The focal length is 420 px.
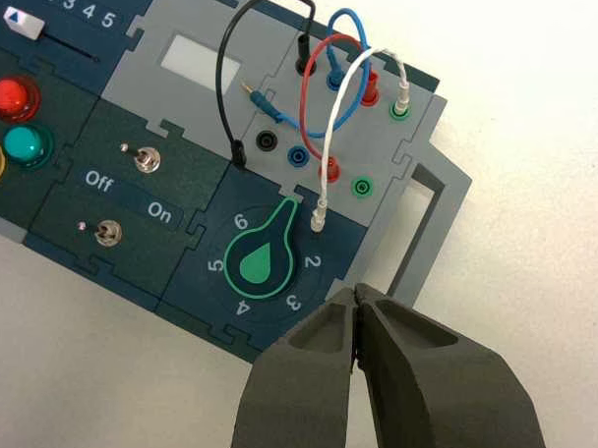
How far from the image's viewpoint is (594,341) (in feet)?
1.005

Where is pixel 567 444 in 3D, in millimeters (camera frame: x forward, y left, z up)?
(300, -204, -169)

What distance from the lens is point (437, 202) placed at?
0.853 feet

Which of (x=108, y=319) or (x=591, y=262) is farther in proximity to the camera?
(x=108, y=319)

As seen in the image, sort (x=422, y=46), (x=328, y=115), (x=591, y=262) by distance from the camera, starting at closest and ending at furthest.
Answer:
(x=328, y=115)
(x=591, y=262)
(x=422, y=46)

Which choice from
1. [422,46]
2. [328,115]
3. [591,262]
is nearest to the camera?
[328,115]

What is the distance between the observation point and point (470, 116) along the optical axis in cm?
33.8

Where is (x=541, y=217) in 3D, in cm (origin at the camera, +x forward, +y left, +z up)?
(31.7, -19.2, 0.5)

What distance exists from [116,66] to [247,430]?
284 mm

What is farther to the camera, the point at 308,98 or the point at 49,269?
the point at 49,269

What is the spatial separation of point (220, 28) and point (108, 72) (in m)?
0.080

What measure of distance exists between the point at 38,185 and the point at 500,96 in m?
0.351

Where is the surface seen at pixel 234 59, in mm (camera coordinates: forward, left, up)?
(282, 42, 110)

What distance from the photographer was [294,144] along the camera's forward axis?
0.895 ft

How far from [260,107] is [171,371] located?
0.230 metres

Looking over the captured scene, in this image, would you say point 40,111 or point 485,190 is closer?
point 40,111

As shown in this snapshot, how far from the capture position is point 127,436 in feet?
1.173

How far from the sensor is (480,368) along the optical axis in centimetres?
7.6

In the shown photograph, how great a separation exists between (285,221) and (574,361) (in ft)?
0.828

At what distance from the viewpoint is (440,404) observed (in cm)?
6.9

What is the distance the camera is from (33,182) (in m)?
0.287

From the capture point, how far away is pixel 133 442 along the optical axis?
1.170 feet

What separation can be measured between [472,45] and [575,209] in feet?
0.530
